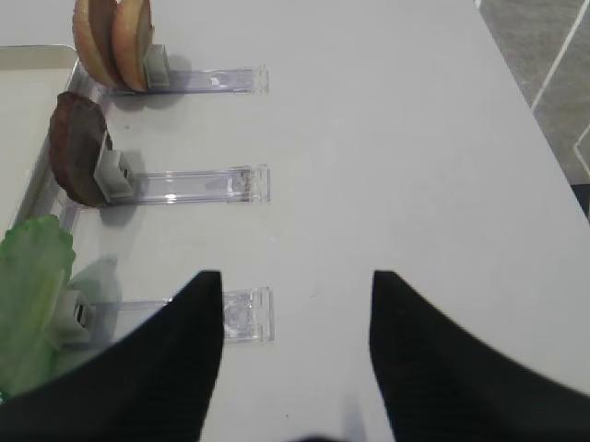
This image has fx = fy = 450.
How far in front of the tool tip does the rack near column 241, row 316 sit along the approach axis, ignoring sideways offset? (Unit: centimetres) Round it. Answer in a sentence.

In the gripper's forward direction, the gap from the tips to the rack near column 241, row 316 measures 18 centimetres.

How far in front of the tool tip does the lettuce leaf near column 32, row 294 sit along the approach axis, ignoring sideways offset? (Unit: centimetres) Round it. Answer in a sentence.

In the gripper's forward direction, the gap from the tips to the lettuce leaf near column 32, row 294 measures 13 centimetres.

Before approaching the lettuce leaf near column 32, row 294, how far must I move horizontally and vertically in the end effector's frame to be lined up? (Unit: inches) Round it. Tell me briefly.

You'd move 6 inches to the left and 3 inches down.

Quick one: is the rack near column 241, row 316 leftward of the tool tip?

yes

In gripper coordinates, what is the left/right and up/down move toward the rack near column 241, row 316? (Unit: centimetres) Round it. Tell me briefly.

Move 4 centimetres to the left and 13 centimetres down.

